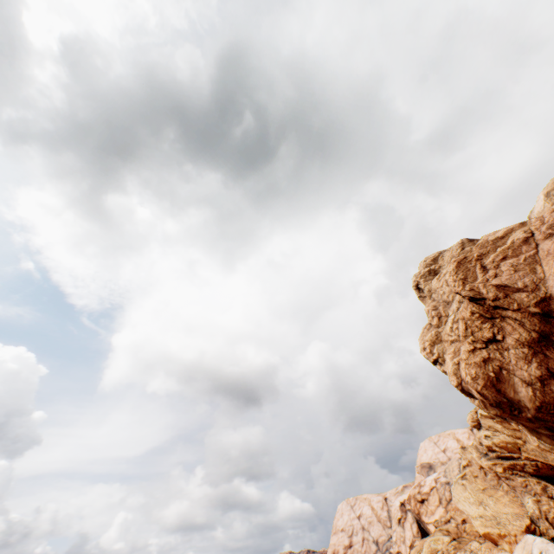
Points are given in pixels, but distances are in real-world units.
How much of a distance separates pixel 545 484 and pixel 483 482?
14.4 m

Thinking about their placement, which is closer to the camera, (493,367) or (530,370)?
(530,370)

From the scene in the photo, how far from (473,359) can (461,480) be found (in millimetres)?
61805

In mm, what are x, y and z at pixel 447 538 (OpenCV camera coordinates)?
(36172, 55685, 58906)

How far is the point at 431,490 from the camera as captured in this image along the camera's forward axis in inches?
2975

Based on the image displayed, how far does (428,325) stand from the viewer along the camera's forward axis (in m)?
26.6

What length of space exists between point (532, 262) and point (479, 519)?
66252 millimetres

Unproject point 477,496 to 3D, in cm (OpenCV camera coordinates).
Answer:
(4033, 4416, 5575)

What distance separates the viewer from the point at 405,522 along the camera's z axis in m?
78.0

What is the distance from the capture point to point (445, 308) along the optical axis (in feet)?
79.0

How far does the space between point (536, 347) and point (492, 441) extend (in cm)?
4761

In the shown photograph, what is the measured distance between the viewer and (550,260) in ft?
51.7

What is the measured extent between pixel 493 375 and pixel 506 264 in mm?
7151

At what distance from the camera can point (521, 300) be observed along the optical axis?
54.1ft

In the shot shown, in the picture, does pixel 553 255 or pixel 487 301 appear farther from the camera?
pixel 487 301

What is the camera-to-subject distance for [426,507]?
243ft

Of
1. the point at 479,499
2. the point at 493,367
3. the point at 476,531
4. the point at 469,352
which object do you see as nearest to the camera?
the point at 493,367

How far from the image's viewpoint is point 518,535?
47.5 meters

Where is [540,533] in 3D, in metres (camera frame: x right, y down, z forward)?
(43.00, 41.87, 45.19)

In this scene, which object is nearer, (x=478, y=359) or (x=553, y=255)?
(x=553, y=255)

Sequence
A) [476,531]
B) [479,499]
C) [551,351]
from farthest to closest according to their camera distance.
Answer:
1. [476,531]
2. [479,499]
3. [551,351]

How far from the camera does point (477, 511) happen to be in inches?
2176

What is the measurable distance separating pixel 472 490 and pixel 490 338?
61.5 meters
